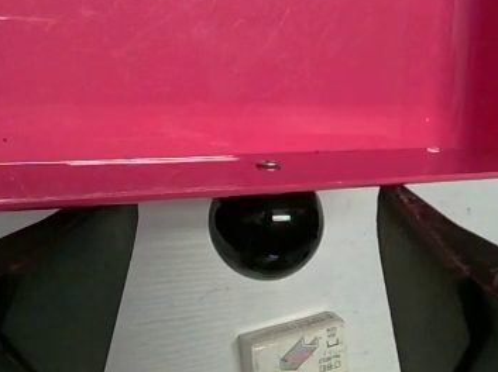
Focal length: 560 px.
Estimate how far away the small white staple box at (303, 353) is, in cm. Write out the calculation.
Physical size ≈ 5.6 cm
Edge pixels: (242, 370), (345, 342)
Apparent size = sqrt((345 - 242)^2 + (370 - 342)^2) = 107 px
Depth = focal length * physical size / apparent size = 560 * 5.6 / 107 = 29.3 cm
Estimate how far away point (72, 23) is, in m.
0.138
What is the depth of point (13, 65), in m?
0.133
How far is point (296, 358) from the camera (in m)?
0.279
